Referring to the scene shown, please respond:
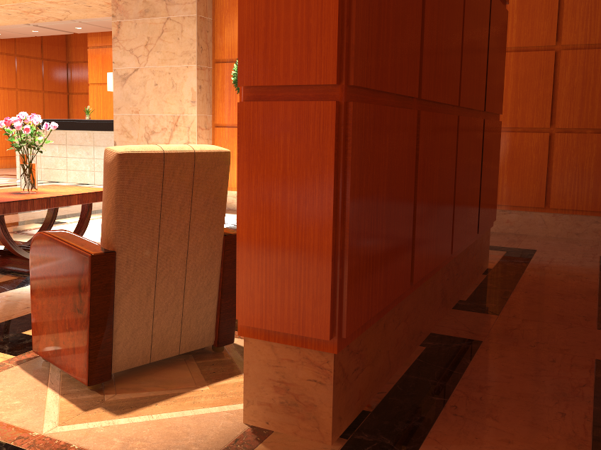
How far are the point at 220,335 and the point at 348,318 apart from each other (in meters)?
0.99

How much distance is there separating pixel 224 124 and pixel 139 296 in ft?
18.5

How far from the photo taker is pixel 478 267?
4470 millimetres

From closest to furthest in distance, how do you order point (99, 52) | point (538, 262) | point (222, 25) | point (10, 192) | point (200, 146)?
1. point (200, 146)
2. point (10, 192)
3. point (538, 262)
4. point (222, 25)
5. point (99, 52)

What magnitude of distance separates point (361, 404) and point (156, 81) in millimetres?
6369

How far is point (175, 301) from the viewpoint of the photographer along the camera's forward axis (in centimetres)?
263

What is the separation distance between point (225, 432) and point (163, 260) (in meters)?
0.74

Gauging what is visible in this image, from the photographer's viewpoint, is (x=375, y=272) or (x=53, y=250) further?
(x=53, y=250)

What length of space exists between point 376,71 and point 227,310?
1.32 meters

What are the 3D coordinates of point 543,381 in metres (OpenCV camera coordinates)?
(1.02, 0.66, 2.68)

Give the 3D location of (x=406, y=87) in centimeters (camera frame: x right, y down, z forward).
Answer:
(41, -53, 241)

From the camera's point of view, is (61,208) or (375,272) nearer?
(375,272)

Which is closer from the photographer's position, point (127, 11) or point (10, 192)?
point (10, 192)

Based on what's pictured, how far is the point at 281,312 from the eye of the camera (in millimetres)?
2063

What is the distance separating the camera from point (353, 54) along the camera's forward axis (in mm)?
1895

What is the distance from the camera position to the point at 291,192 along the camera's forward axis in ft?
6.53

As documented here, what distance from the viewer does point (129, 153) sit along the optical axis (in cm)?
230

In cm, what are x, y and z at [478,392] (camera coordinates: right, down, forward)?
(71, 67, 255)

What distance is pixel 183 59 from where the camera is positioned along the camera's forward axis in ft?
25.0

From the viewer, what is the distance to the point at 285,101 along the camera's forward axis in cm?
196

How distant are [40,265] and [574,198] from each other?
17.3 feet

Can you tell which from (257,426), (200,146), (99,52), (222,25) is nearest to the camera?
(257,426)

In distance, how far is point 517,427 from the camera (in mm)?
2263
